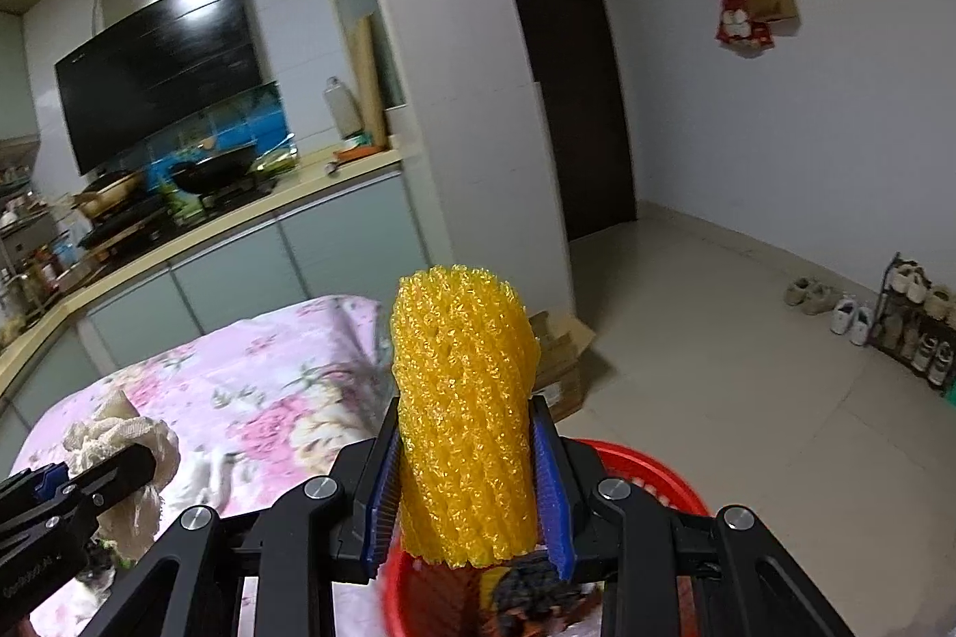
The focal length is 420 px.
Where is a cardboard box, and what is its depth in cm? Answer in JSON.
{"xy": [564, 336], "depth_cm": 107.0}
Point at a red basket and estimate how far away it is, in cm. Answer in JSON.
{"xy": [431, 604], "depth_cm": 23.5}
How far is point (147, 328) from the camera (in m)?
1.00
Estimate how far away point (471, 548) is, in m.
0.09
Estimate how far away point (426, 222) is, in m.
1.14
